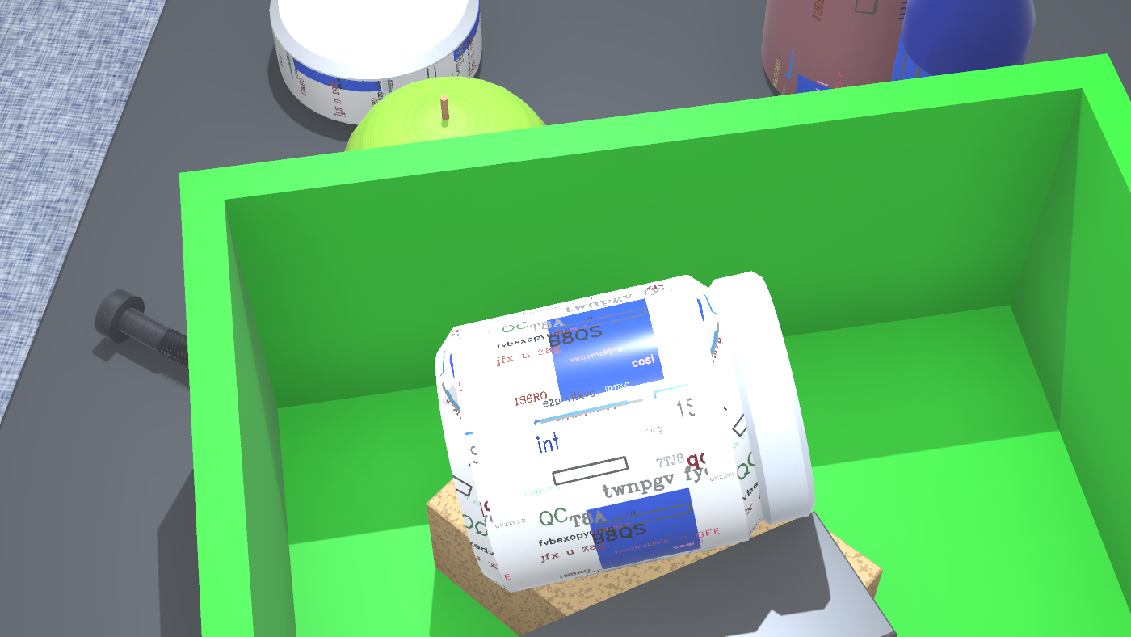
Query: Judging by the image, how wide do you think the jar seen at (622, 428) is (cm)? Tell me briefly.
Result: Around 9.4 centimetres across.
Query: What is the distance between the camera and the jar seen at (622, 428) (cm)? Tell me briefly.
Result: About 46.2 centimetres from the camera.
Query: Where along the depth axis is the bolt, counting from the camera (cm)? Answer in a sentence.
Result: It's 64.2 centimetres away.
